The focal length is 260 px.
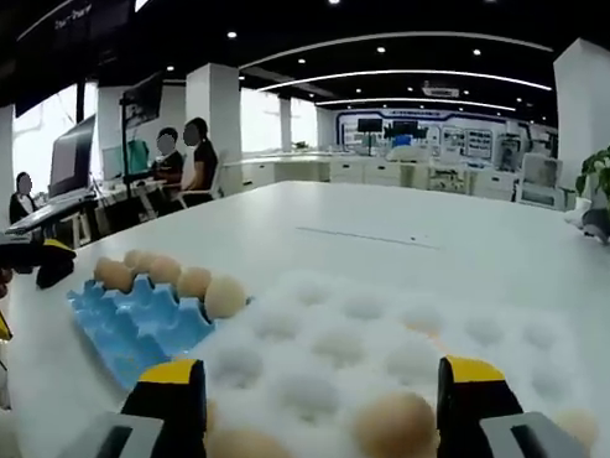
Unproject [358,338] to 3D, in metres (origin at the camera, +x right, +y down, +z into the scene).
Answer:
(0.039, 0.081, 0.179)

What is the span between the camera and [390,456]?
0.08 metres

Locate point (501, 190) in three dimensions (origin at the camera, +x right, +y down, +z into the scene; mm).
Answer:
(1932, -414, 2032)

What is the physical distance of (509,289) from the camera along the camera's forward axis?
0.858 ft

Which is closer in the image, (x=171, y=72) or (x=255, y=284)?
(x=255, y=284)

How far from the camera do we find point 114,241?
528mm

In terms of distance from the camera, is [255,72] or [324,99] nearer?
[255,72]

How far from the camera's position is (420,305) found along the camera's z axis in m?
0.21

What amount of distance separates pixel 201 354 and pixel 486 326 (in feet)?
0.74

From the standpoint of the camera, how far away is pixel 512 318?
16.7 cm

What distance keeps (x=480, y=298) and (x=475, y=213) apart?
0.48 m

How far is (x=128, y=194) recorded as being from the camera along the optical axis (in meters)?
1.62

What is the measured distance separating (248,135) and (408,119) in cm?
418.8

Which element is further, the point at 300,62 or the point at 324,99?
the point at 324,99

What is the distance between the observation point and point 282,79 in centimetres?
548.7

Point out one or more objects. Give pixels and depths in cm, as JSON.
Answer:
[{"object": "egg", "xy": [395, 427], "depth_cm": 9.3}, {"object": "white foam tray", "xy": [478, 336], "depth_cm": 15.9}]

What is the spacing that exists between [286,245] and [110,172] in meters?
4.08

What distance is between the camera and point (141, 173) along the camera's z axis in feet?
5.32
